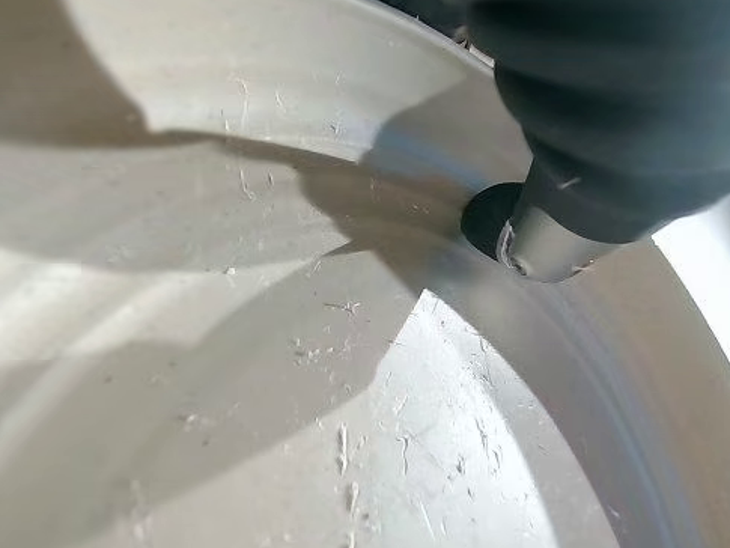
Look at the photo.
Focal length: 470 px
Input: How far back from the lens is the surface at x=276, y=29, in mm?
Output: 93 mm
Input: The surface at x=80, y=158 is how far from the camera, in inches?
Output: 3.2 in
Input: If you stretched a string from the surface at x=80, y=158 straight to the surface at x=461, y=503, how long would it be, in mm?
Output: 98 mm
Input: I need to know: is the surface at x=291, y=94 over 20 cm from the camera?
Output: no
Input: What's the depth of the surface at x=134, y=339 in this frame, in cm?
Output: 8.3 cm
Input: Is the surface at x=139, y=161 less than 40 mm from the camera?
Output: no
